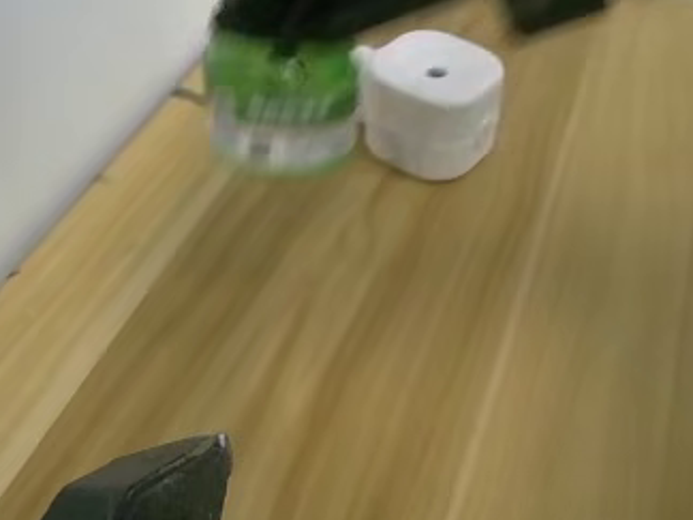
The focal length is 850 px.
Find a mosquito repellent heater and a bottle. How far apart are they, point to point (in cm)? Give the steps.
Mosquito repellent heater: at (435, 99), depth ~ 36.8 cm
Bottle: at (283, 99), depth ~ 23.2 cm
Gap across the image ~ 6.1 cm
Depth gap = 36.8 - 23.2 = 13.6 cm
Straight-line distance = sqrt(gap across the image**2 + depth gap**2) = sqrt(6.1**2 + 13.6**2) = 14.9 cm
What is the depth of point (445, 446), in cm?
29.9
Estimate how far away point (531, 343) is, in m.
0.330
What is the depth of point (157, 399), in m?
0.307
